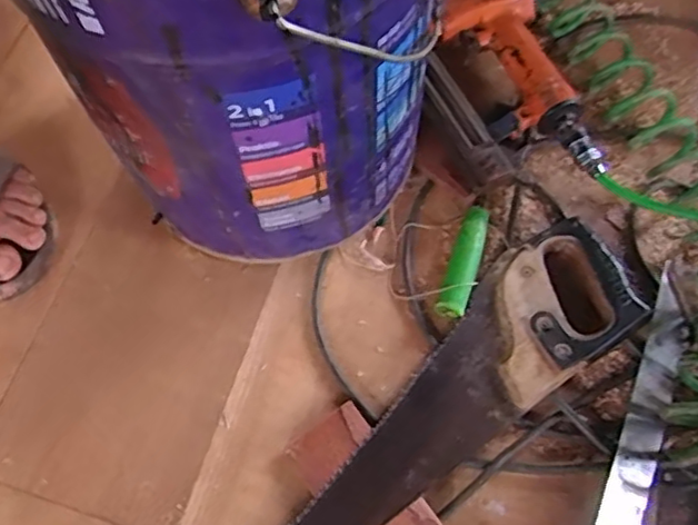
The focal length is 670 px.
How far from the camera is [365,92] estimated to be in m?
0.419

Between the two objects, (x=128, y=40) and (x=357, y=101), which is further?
(x=357, y=101)

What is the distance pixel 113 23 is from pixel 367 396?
1.113 ft

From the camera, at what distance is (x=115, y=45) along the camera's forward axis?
1.127 feet

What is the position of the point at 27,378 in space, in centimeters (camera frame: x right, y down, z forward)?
(-26.5, 9.5, 53.9)

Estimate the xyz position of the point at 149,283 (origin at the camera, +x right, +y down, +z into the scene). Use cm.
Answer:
(-17.5, 1.8, 57.9)

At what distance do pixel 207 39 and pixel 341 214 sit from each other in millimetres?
231

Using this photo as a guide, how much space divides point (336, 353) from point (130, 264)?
0.199 meters

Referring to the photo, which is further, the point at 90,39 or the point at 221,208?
the point at 221,208

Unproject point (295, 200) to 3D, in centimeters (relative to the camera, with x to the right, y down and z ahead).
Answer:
(-4.0, -4.6, 49.3)

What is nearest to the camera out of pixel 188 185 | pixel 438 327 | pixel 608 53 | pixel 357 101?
pixel 357 101

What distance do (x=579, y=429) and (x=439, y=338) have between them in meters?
0.129

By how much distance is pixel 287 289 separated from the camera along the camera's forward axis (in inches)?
22.93

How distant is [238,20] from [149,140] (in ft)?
0.521

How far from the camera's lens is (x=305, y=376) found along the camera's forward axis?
546 mm

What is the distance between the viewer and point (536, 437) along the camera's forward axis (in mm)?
527

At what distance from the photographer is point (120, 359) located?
0.549m

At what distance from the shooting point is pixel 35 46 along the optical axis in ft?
2.212

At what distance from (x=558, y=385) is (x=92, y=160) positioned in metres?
0.461

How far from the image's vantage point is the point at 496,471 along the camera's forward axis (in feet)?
1.672

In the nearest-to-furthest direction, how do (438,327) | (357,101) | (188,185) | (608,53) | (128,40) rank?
(128,40) → (357,101) → (188,185) → (438,327) → (608,53)

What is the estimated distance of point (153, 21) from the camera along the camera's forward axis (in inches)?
12.61

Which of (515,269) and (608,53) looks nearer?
(515,269)
